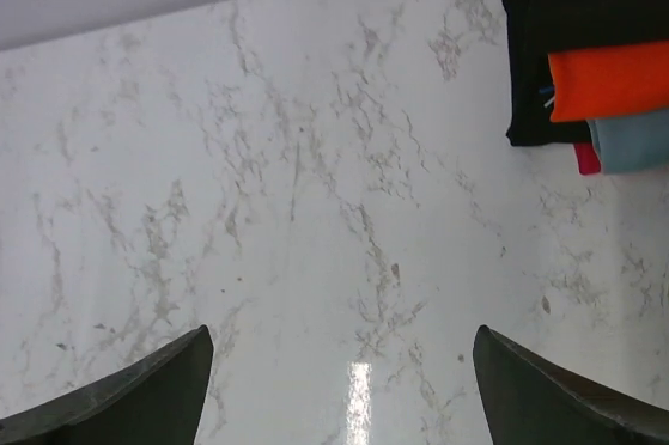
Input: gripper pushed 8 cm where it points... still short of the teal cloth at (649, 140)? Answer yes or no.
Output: yes
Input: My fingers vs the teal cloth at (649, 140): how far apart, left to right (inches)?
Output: right 7.8 in
